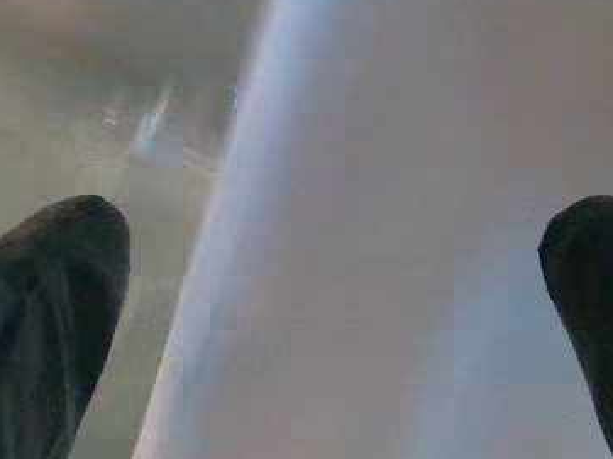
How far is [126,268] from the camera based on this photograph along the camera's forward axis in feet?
0.326

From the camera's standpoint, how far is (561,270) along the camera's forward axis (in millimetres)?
97

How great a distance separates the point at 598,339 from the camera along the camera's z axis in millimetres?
88

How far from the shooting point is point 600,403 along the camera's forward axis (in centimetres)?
8.7

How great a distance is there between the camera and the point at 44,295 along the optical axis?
0.233ft

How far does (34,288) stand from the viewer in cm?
6.9

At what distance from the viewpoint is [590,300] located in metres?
0.090
